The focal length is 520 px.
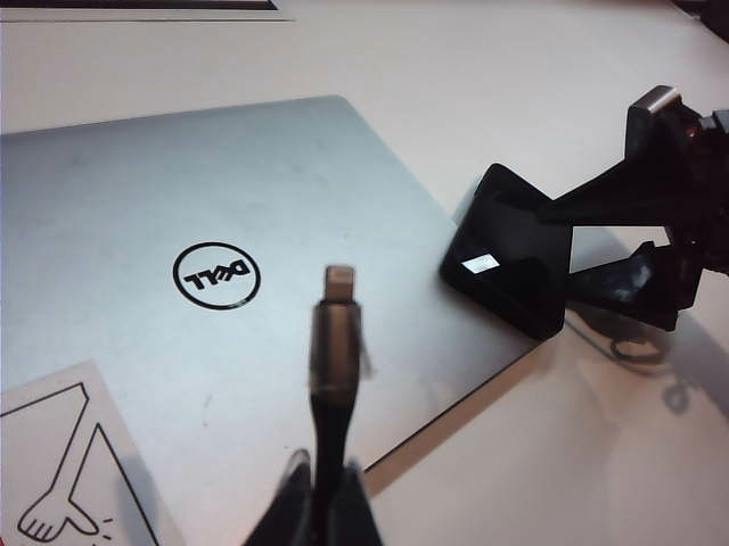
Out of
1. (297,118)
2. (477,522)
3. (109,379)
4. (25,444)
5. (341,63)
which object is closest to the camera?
(25,444)

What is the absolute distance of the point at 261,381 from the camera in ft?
0.735

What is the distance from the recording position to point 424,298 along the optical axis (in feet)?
0.954

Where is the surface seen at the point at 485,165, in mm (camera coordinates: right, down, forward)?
(94, -92, 436)

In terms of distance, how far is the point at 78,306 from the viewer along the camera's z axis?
214 mm

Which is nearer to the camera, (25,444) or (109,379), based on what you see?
(25,444)

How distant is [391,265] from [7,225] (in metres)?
0.184

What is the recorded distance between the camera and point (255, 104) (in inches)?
13.44

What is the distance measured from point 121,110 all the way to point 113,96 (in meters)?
0.015

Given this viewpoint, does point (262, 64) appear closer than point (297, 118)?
No

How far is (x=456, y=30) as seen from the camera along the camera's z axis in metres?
0.589

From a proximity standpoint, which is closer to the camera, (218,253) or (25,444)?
(25,444)

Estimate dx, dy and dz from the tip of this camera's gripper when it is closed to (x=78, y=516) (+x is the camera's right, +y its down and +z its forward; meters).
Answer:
(-0.088, 0.042, 0.076)

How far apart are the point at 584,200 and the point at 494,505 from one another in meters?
0.174

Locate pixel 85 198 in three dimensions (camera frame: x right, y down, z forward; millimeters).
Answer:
(-137, -36, 248)

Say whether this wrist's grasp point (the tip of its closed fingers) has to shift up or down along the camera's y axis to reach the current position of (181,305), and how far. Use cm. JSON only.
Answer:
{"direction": "up", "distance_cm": 2.4}

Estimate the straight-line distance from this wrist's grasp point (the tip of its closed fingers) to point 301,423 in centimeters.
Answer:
12.9

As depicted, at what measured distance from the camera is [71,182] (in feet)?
0.822

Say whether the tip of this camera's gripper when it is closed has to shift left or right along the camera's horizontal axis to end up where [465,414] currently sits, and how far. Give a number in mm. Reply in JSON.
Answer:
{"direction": "right", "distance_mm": 58}

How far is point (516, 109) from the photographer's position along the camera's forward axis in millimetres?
519

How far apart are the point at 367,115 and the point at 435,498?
0.294 metres

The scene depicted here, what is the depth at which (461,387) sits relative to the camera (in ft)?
0.865

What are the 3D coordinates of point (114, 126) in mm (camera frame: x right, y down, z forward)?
(-141, -81, 283)

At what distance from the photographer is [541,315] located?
0.300 meters

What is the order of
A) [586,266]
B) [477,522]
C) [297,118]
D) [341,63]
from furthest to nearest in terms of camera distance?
1. [341,63]
2. [586,266]
3. [297,118]
4. [477,522]

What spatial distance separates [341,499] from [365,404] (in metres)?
0.155

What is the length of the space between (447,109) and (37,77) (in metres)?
0.313
